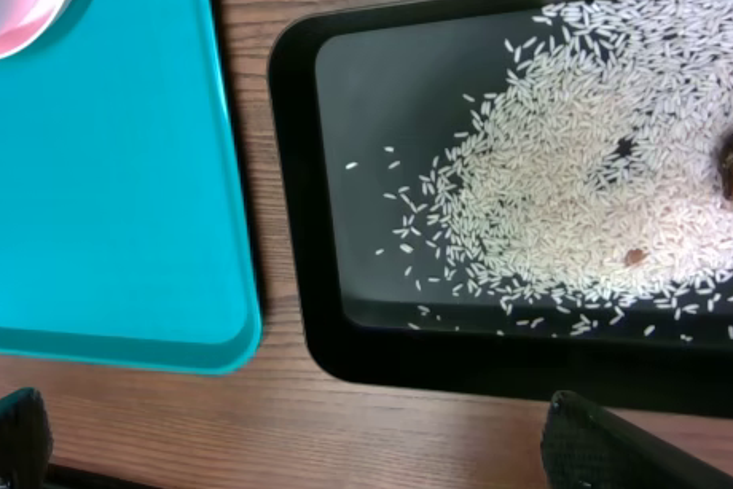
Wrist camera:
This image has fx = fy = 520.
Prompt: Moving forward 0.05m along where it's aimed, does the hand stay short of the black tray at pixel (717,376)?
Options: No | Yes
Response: Yes

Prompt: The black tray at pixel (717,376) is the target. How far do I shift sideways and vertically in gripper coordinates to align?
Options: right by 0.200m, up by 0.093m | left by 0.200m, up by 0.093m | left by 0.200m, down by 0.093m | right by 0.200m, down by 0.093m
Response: right by 0.200m, down by 0.093m

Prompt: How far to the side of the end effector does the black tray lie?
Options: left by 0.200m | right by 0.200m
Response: right by 0.200m

